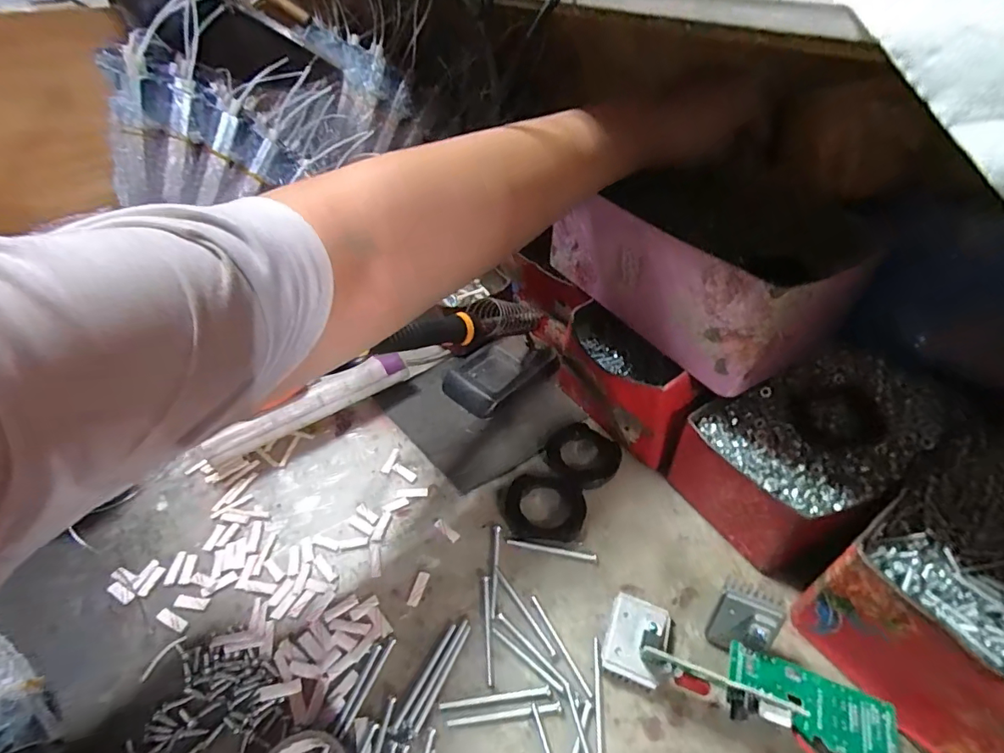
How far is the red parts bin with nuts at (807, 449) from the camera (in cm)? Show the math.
Edge pixels: (883, 359), (719, 534)
Physical size ≈ 17.7 cm
Size in the image = √((883 − 719)² + (534 − 359)²) = 240 px
Focal length ≈ 480 px
Depth = focal length × physical size ÷ size in the image = 480 × 17.7 ÷ 240 = 35.4 cm
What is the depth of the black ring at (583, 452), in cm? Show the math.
Edge pixels: (550, 435), (614, 475)
Physical size ≈ 6.1 cm
Size in the image = √((614 − 550)² + (475 − 435)²) = 75 px
Depth = focal length × physical size ÷ size in the image = 480 × 6.1 ÷ 75 = 39.0 cm
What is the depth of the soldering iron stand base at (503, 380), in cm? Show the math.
Edge pixels: (460, 407), (550, 347)
Physical size ≈ 10.2 cm
Size in the image = √((550 − 460)² + (407 − 347)²) = 108 px
Depth = focal length × physical size ÷ size in the image = 480 × 10.2 ÷ 108 = 45.3 cm
